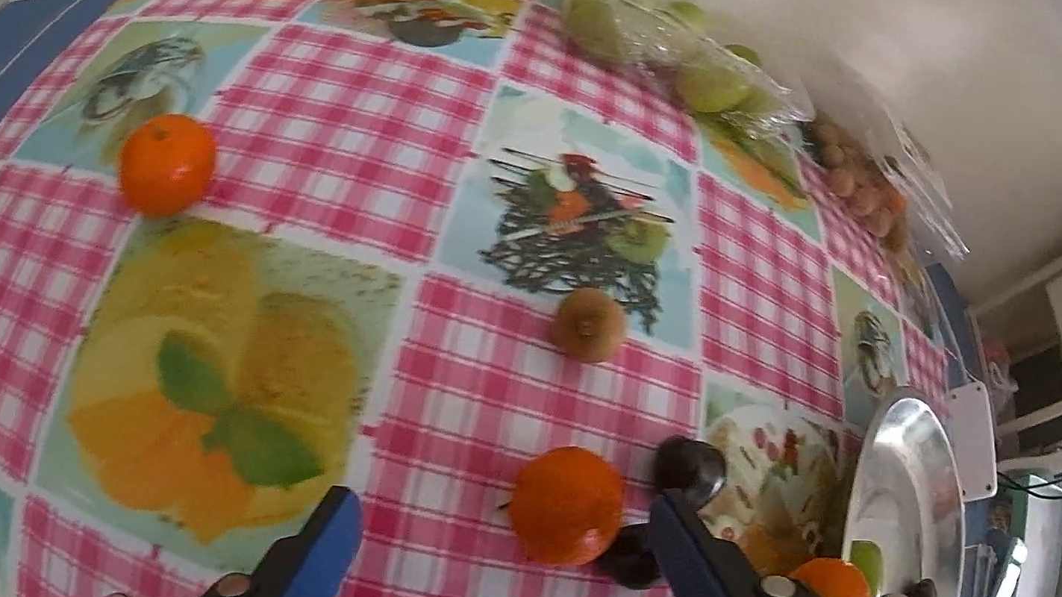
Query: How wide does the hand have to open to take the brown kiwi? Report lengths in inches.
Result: 1.0 inches
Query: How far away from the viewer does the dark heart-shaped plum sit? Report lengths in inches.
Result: 5.7 inches
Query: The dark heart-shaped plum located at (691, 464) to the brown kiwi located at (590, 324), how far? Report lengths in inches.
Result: 2.3 inches
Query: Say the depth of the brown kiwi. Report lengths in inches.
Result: 5.8 inches
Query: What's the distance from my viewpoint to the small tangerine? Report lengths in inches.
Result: 4.3 inches
